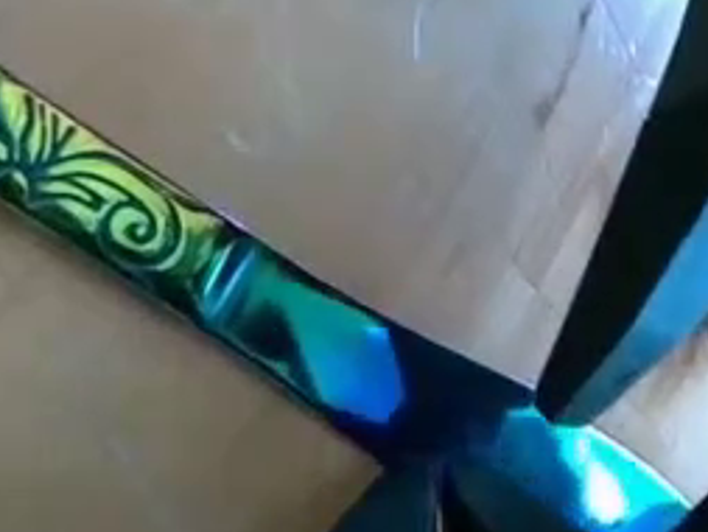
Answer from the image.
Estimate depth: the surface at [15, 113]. 3.7in
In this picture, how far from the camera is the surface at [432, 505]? 3.6in
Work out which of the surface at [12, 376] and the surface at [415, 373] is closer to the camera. The surface at [12, 376]
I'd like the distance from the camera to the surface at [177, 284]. 3.9in
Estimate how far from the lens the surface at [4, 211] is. 3.7in
